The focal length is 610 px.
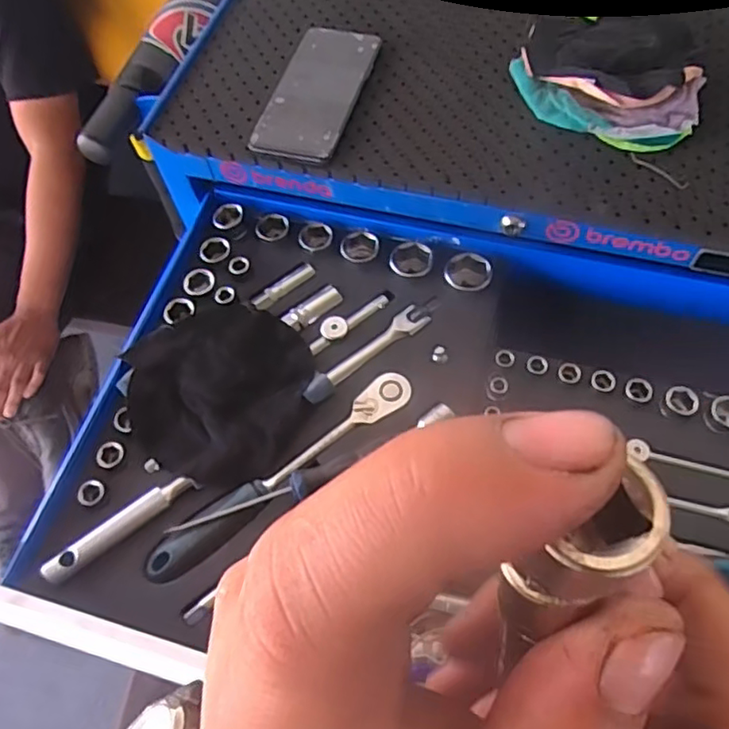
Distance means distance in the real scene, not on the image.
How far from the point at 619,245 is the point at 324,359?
0.258 meters

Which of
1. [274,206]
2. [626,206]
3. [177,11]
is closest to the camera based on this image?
[626,206]

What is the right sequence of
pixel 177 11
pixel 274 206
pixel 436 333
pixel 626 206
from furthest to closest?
pixel 177 11, pixel 274 206, pixel 436 333, pixel 626 206

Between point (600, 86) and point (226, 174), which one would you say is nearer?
point (600, 86)

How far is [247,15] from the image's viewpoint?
608mm

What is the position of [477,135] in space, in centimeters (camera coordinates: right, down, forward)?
(9.6, -19.4, 51.7)

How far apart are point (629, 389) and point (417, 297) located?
190 millimetres

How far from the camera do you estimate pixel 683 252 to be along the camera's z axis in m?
0.478

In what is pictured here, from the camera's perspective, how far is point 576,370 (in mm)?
491

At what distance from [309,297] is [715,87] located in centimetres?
38.9

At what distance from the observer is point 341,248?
56.0 centimetres

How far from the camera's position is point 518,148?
507 millimetres

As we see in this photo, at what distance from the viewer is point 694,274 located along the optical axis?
1.610 feet

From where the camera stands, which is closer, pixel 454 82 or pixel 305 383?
pixel 305 383

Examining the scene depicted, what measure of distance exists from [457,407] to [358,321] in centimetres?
11.5

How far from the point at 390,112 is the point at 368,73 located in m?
0.052

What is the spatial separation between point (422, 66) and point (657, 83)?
20.2 centimetres

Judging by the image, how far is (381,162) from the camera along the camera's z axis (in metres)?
0.511

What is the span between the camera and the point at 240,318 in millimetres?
538

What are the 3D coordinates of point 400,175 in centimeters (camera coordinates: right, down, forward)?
(3.0, -15.6, 50.5)

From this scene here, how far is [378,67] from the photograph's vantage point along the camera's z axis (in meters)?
0.565

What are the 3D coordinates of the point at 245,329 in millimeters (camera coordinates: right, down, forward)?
(-104, -31, 533)
